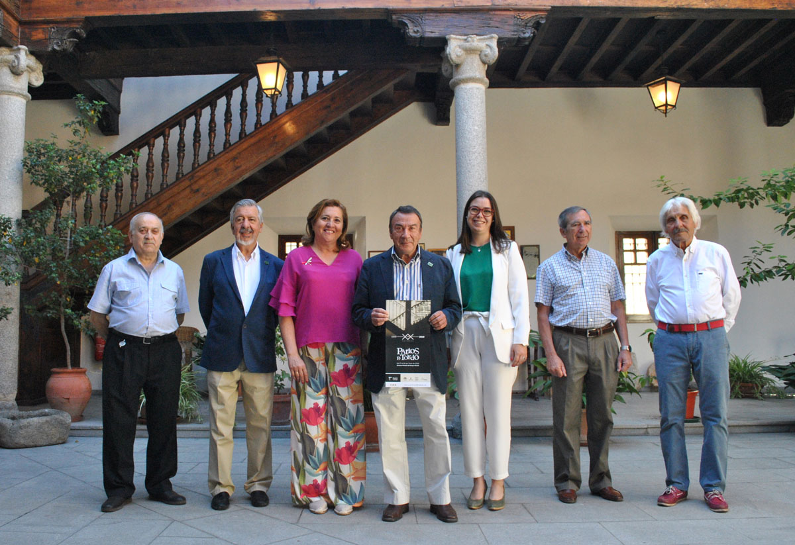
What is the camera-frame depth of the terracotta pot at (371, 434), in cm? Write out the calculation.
Edge pixels: (370, 411), (372, 451)
Actual size across the line of sight ≈ 34.2 cm
Apparent size = √((372 - 370)² + (451 - 411)²) = 40 px
Focal length ≈ 630 px
Depth = focal length · actual size / apparent size = 630 · 34.2 / 40 = 538.6 cm
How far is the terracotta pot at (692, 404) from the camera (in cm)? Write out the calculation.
Edge pixels: (692, 390), (692, 422)
Actual size across the line of sight ≈ 31.6 cm
Apparent size = 422 - 390 = 32 px
Depth = focal length · actual size / apparent size = 630 · 31.6 / 32 = 622.1 cm
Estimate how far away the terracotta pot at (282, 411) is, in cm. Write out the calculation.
Edge pixels: (282, 393), (280, 425)
Actual size across the line of sight ≈ 31.6 cm
Apparent size = √((282 - 280)² + (425 - 393)²) = 32 px
Depth = focal length · actual size / apparent size = 630 · 31.6 / 32 = 622.1 cm
